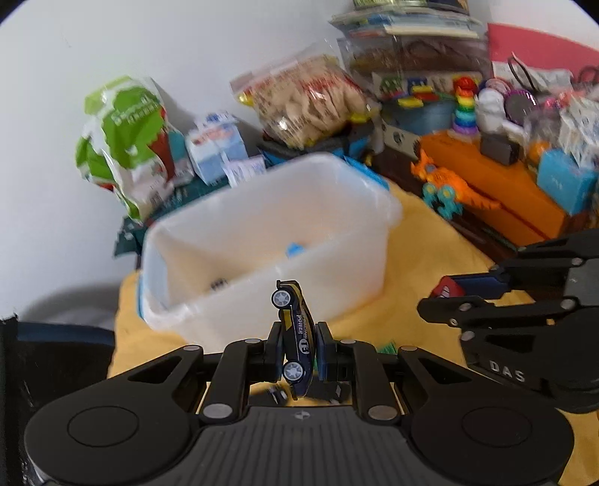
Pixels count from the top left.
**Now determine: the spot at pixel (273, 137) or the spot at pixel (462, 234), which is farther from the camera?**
the spot at pixel (273, 137)

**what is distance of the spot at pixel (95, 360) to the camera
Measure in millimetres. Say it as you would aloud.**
five hundred seventy-two millimetres

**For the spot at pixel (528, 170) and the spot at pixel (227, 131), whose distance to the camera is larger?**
the spot at pixel (227, 131)

